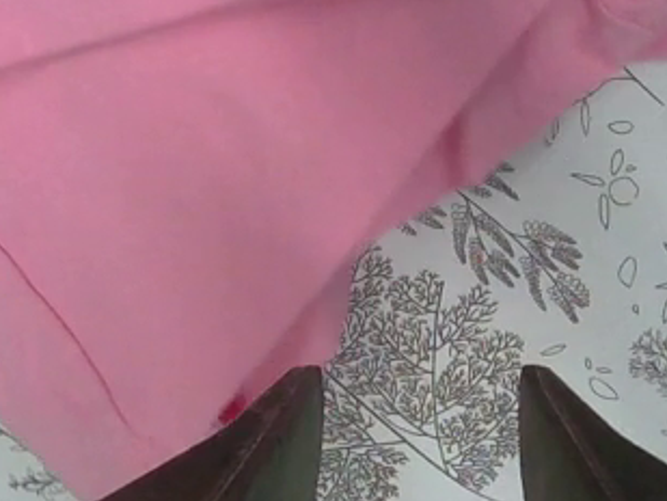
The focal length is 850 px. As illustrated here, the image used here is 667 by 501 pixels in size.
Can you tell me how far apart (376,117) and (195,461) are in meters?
0.127

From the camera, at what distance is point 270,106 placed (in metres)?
0.213

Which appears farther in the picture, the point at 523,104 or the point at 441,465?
the point at 441,465

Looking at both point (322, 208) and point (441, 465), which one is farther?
point (441, 465)

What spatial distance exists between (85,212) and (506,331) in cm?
11.9

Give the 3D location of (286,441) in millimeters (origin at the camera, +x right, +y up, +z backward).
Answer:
(-6, -24, -109)

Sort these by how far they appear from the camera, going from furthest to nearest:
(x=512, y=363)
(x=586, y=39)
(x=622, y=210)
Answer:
(x=512, y=363)
(x=622, y=210)
(x=586, y=39)

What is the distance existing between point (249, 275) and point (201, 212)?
2.0 centimetres

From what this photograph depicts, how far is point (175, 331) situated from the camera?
9.26 inches

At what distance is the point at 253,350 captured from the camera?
23.5cm

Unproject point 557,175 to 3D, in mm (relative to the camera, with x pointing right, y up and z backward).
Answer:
(60, 20, -222)

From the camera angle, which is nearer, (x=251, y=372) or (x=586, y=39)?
(x=586, y=39)

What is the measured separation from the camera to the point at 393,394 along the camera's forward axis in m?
0.253

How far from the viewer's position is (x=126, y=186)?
0.225 metres

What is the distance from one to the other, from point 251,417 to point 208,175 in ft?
0.377

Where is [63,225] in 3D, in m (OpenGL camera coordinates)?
(-0.070, 0.006, -0.231)

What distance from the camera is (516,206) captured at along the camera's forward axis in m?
0.227

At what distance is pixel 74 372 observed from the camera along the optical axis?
0.244 m

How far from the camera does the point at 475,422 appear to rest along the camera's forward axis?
0.834ft

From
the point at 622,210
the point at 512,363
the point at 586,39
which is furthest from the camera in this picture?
the point at 512,363

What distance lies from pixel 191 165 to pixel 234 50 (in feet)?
0.102

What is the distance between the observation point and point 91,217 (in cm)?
22.9
